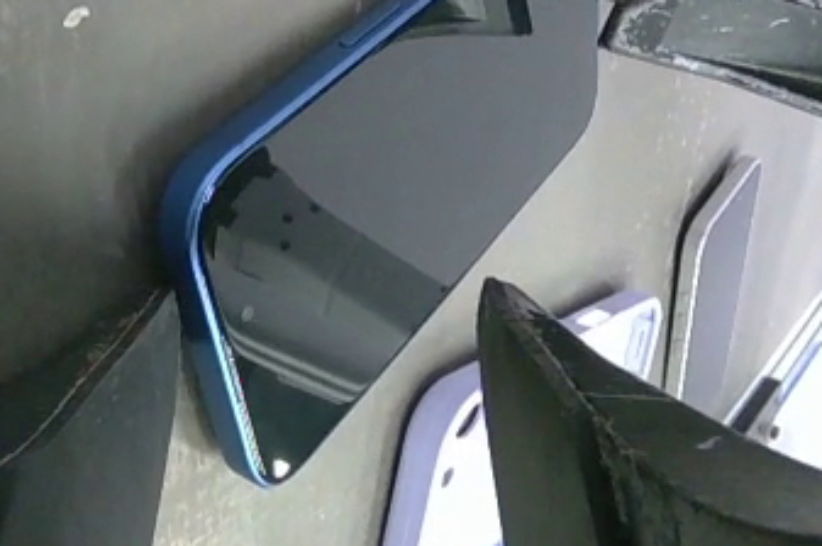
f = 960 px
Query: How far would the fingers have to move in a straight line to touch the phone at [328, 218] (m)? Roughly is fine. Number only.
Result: 0.02
